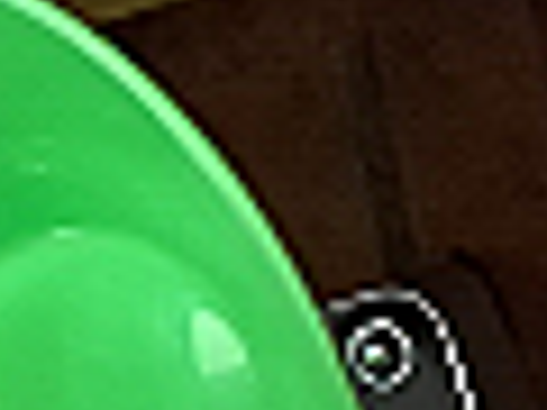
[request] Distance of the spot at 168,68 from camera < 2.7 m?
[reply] Yes
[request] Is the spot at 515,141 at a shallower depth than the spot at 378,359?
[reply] No
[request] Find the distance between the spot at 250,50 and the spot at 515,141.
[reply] Approximately 0.358 m
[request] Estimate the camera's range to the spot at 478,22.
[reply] Approximately 0.957 m
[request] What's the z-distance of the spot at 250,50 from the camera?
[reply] Approximately 1.089 m
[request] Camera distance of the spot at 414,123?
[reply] Approximately 0.982 m
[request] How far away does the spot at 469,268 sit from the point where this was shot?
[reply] Approximately 0.883 m
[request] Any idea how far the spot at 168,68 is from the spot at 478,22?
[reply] Approximately 0.422 m
